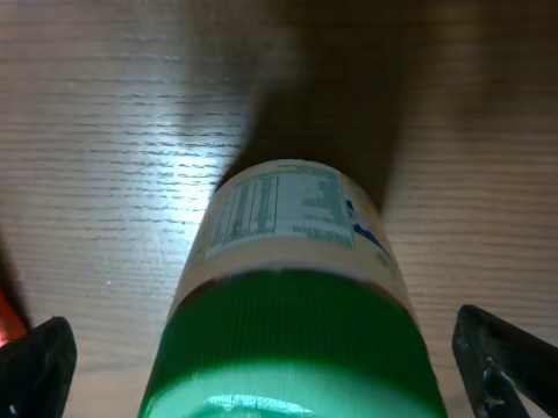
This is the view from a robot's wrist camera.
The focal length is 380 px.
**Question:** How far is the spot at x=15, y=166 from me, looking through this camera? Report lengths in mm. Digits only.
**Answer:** 138

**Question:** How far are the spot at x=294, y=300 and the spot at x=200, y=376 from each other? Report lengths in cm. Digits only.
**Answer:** 2.4

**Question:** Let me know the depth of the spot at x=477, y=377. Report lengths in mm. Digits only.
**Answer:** 89

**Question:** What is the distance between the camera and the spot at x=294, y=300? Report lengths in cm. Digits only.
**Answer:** 7.9

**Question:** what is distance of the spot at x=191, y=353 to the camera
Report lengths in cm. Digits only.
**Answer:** 7.4

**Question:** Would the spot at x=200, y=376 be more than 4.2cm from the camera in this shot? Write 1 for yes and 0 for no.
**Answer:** 1

